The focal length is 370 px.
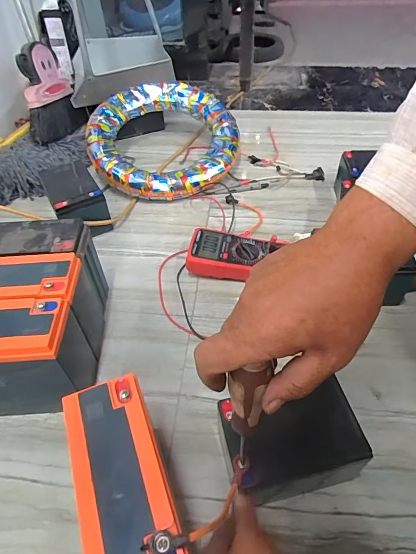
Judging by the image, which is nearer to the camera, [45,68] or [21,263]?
[21,263]

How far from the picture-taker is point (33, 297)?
0.485 metres

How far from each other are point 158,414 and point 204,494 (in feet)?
0.408

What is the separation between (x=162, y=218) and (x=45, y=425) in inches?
19.48

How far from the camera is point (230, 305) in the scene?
694mm

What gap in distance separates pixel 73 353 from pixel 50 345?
0.172 meters

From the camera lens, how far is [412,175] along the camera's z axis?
0.706 feet

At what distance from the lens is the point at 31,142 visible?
943 millimetres

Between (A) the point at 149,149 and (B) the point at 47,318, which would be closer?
(B) the point at 47,318

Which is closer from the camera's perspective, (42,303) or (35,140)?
(42,303)

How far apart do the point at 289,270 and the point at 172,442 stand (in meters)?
0.392

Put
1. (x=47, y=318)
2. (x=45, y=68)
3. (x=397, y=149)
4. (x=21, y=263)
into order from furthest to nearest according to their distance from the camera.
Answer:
1. (x=45, y=68)
2. (x=21, y=263)
3. (x=47, y=318)
4. (x=397, y=149)

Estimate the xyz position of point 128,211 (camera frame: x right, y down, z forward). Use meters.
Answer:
(-0.187, -0.157, 0.878)

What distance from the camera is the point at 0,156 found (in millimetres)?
916

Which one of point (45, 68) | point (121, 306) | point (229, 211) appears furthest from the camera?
point (45, 68)

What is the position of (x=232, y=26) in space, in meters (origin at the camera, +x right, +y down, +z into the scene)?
(0.158, -1.646, 2.384)

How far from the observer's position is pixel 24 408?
56.9 cm

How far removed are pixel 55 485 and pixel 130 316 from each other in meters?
0.278

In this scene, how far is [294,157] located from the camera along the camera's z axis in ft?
3.340

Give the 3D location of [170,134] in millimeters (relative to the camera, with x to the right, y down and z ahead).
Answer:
(-115, -444, 1142)

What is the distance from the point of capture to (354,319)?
0.222 metres

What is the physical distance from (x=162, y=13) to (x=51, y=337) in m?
2.145

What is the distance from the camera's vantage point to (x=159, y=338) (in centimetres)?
65.2
